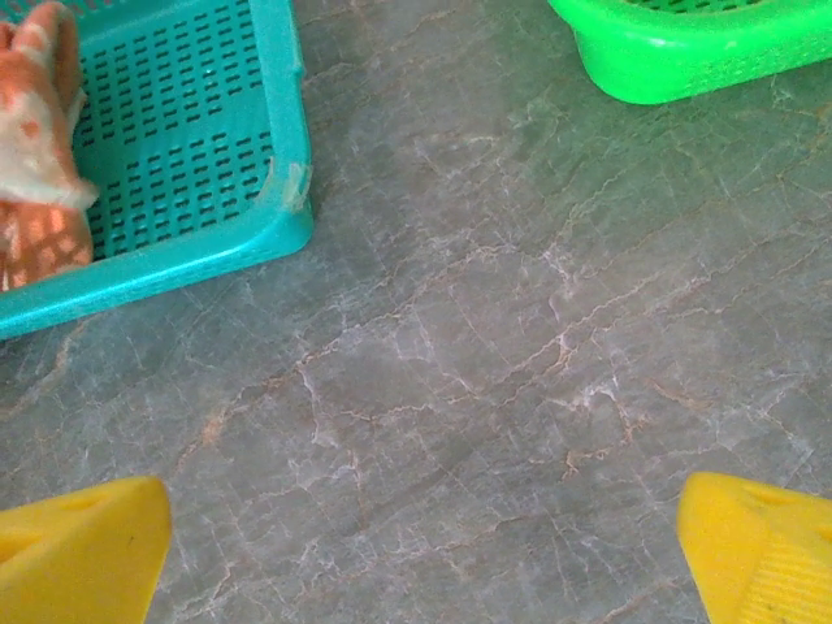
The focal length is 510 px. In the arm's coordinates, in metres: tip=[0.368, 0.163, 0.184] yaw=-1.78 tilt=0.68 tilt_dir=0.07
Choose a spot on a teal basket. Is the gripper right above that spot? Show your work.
Teal basket: at (191, 139)
Going straight down, the gripper lands at: (496, 442)
Error right in the picture ~ -0.182 m
Error up in the picture ~ 0.179 m
Picture right, in the arm's axes = (cos(yaw), sin(yaw)) = (cos(-1.78), sin(-1.78)) = (-0.208, -0.978)
Picture up, in the arm's axes = (-sin(yaw), cos(yaw)) = (0.978, -0.208)
Move = error right * picture right + error up * picture up = -0.182 * (-0.208, -0.978) + 0.179 * (0.978, -0.208) = (0.213, 0.141) m
Target = tip + move = (0.368, 0.163) + (0.213, 0.141) = (0.581, 0.304) m
Distance to move = sqrt(0.213**2 + 0.141**2) = 0.255 m
Lined up (within 0.02 m)? 0.255 >= 0.02, so no
